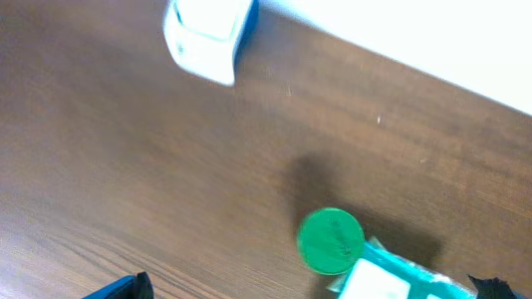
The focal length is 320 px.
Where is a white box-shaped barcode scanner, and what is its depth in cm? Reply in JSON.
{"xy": [203, 25], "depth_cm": 38.7}
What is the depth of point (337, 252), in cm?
32.2
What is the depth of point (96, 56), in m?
0.442
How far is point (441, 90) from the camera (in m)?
0.468
